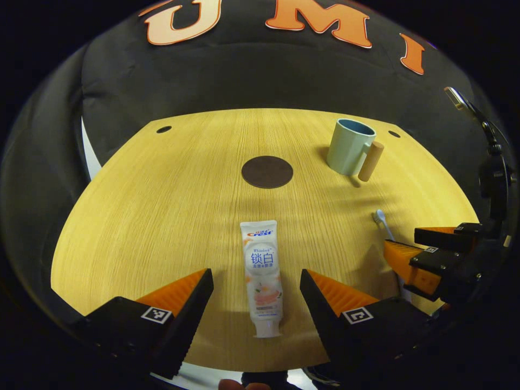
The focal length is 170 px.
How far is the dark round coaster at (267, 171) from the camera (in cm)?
31.1
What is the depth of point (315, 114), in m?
0.523
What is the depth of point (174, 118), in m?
0.540
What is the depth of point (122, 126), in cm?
48.8
